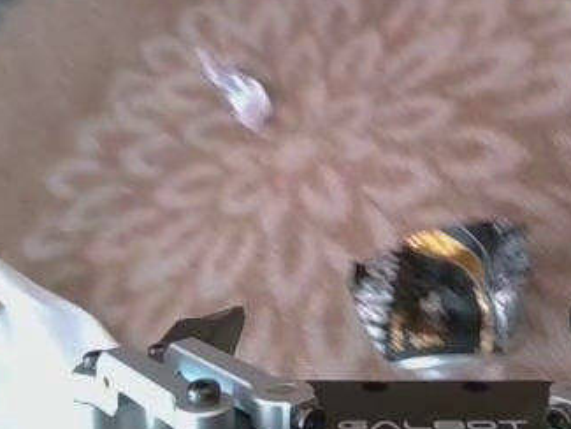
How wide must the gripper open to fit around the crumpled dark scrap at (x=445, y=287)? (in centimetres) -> 8.5 centimetres
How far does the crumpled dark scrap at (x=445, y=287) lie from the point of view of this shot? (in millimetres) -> 333 millimetres
